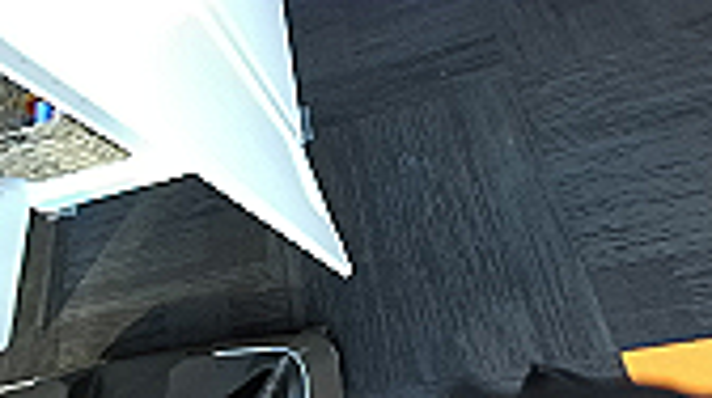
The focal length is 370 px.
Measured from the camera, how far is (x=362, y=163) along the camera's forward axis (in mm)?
919

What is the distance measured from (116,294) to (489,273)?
92.2 centimetres

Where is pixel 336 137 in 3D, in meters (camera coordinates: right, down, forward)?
(-0.023, -0.167, 0.955)

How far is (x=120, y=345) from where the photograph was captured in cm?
91.1

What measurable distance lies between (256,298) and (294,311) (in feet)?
0.330

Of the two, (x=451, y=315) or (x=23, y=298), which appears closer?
(x=451, y=315)

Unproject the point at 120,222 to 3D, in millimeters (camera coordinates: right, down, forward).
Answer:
(-625, 56, 1024)

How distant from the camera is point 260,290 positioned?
2.891 feet

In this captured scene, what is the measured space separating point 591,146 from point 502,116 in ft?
0.660

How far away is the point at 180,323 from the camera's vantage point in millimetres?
895

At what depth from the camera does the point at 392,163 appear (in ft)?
2.956

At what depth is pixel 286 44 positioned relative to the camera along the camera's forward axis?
1.052 meters

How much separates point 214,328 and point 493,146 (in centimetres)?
78.3

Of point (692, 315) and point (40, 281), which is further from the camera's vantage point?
point (40, 281)

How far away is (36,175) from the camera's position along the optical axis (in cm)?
95.7

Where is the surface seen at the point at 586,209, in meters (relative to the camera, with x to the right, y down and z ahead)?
(0.515, 0.016, 0.787)

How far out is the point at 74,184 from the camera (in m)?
0.985

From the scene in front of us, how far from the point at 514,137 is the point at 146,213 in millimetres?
969

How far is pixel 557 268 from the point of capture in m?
0.765

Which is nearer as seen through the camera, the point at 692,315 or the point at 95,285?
the point at 692,315

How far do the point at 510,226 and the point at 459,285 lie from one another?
0.173 meters
